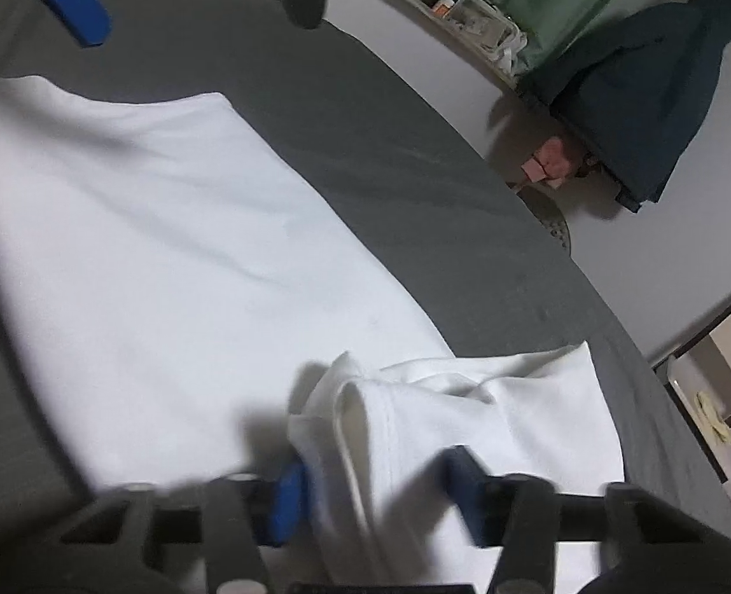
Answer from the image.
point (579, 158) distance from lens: 1394 millimeters.
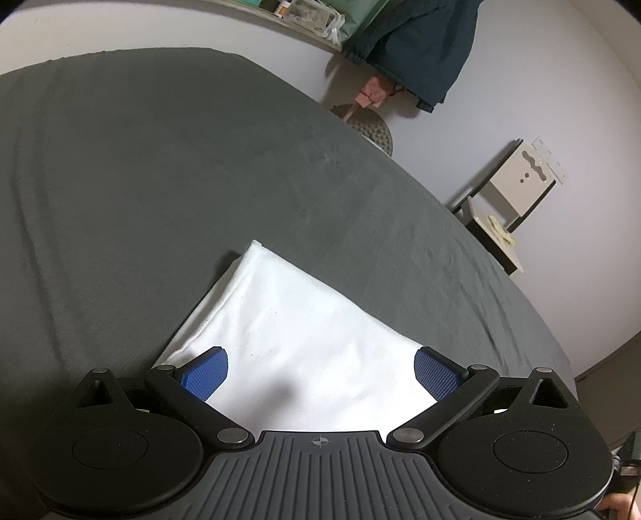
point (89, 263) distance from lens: 152 millimeters.
